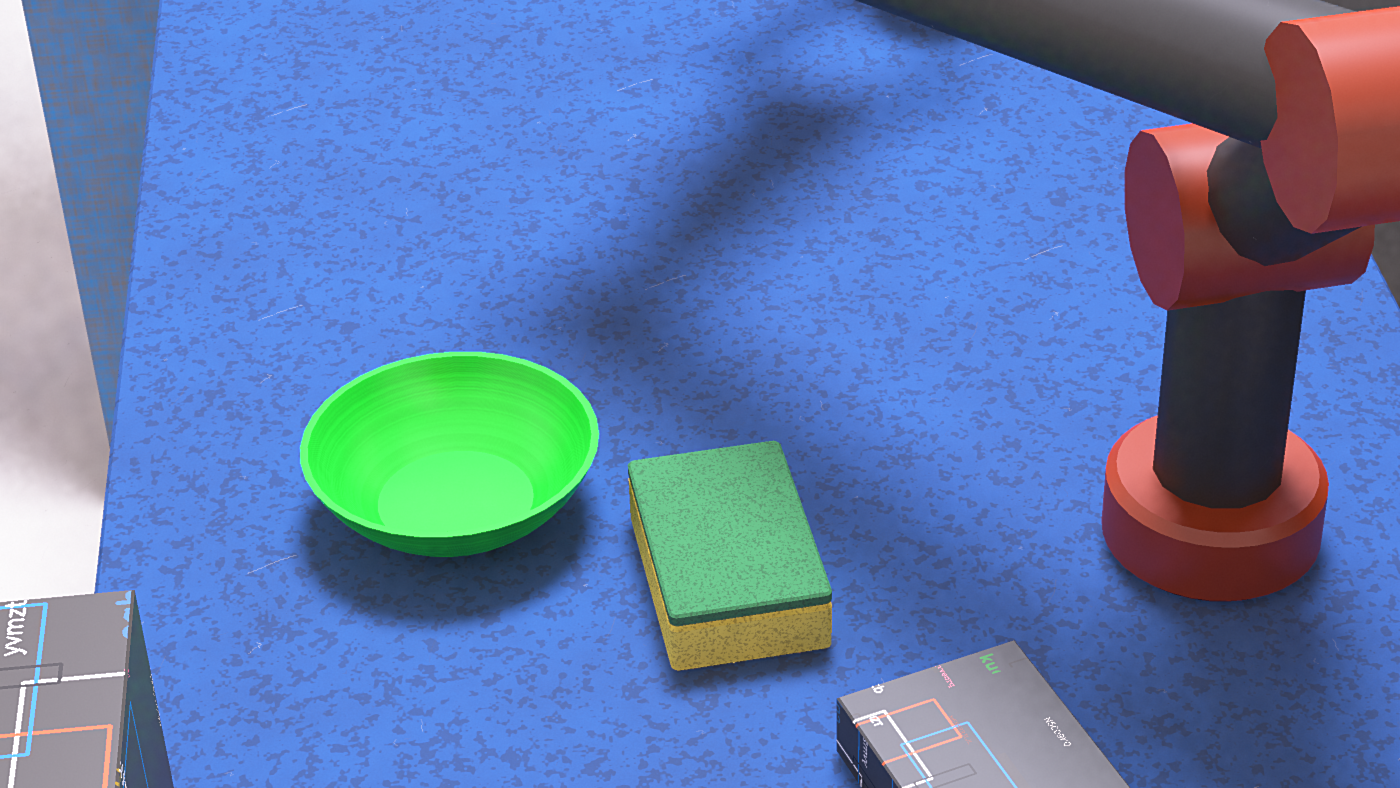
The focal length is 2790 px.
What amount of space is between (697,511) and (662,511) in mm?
14

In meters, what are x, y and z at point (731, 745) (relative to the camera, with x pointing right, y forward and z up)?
(0.012, 1.023, -0.129)

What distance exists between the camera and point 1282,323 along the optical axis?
3.347 ft

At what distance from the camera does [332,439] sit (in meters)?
1.134

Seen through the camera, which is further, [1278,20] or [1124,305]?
[1124,305]

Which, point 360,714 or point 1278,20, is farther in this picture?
point 360,714

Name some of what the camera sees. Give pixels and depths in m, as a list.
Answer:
- sponge (729,555): 1.063 m

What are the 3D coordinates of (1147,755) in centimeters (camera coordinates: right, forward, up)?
(16.3, 101.4, -13.2)

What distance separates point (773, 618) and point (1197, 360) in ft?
0.606

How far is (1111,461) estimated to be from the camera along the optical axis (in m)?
1.097

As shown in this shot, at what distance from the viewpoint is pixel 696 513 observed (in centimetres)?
108.3

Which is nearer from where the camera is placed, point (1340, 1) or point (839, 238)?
point (839, 238)

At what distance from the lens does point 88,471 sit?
2.473m

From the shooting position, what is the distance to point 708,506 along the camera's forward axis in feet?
3.565

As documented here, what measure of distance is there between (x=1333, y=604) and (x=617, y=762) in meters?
0.286

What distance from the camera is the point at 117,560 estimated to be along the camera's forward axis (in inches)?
43.92

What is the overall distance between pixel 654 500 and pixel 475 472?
9.5 centimetres

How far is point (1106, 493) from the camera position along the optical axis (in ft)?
3.587
